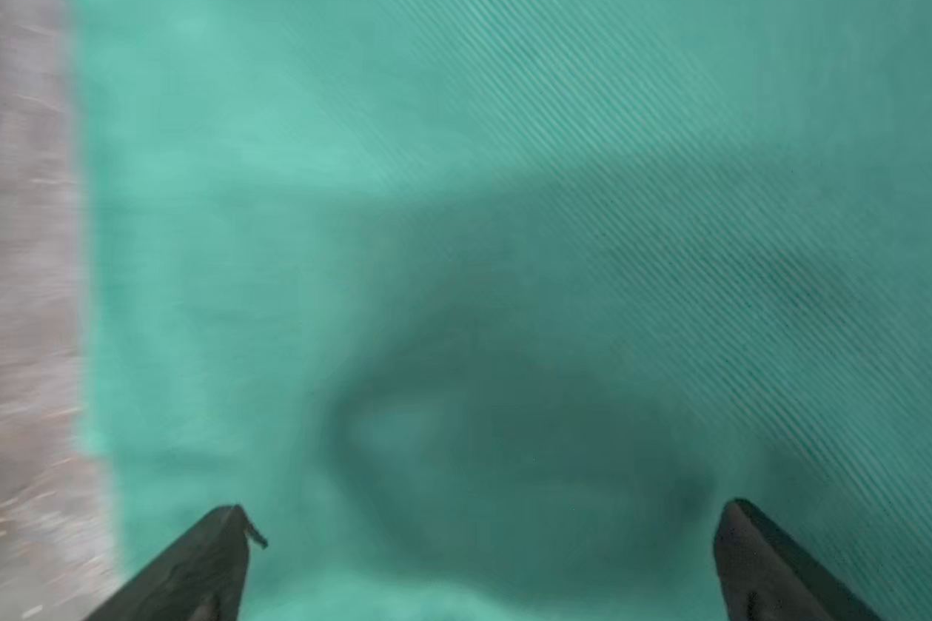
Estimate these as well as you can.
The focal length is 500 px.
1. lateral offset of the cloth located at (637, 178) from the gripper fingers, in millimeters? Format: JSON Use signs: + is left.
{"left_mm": -32}
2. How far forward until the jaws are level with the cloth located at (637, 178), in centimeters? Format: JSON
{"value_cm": 3.9}
